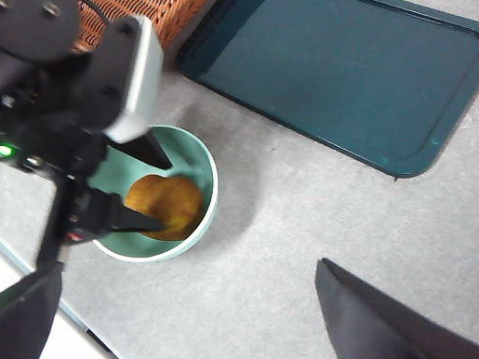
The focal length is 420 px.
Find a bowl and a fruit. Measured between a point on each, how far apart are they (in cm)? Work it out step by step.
Bowl: at (200, 169), depth ≈ 37.0 cm
Fruit: at (163, 205), depth ≈ 34.4 cm
Difference in the image plane ≈ 4.3 cm
Depth difference = 37.0 - 34.4 = 2.6 cm
Total distance = √(difference in the image plane² + depth difference²) = √(4.3² + 2.6²) = 5.0 cm
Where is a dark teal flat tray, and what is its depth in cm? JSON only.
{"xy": [330, 62], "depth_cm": 40.1}
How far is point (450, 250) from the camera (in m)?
0.314
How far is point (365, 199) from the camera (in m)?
0.346
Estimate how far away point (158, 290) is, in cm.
36.6
